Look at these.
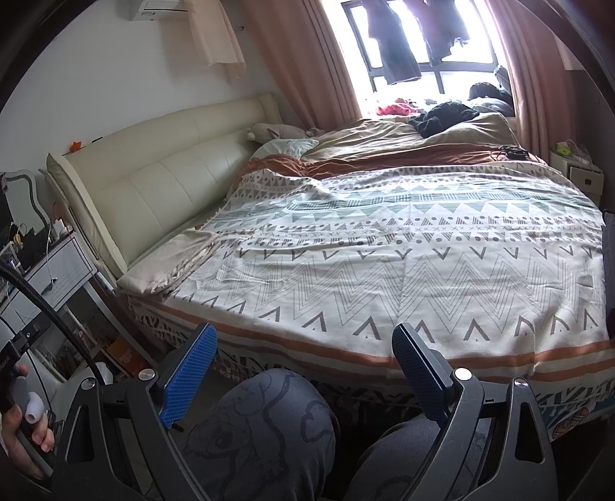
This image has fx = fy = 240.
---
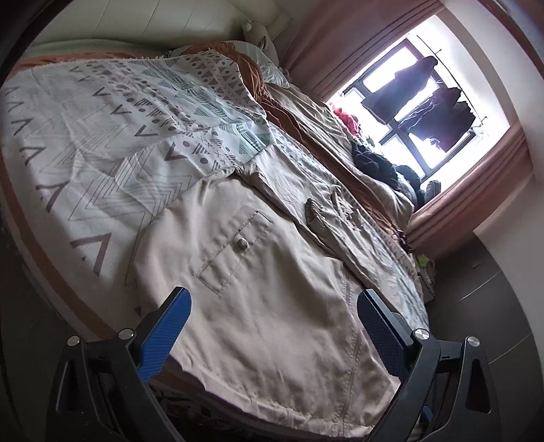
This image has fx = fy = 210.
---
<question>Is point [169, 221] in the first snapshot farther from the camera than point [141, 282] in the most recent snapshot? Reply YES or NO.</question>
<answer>YES</answer>
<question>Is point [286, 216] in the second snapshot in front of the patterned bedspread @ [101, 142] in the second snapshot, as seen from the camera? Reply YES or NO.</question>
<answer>NO</answer>
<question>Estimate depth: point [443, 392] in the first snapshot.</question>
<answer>~69 mm</answer>
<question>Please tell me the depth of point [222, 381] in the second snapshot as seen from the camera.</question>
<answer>~129 mm</answer>
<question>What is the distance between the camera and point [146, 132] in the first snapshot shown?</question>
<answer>~863 mm</answer>
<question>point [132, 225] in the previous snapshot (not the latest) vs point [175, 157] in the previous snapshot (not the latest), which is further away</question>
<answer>Point [175, 157] in the previous snapshot (not the latest)</answer>
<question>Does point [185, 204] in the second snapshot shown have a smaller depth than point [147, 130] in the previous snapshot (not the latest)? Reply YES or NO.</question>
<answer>YES</answer>
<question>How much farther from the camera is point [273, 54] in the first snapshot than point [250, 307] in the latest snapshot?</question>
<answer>1254 mm</answer>
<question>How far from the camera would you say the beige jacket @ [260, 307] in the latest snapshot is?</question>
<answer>~218 mm</answer>
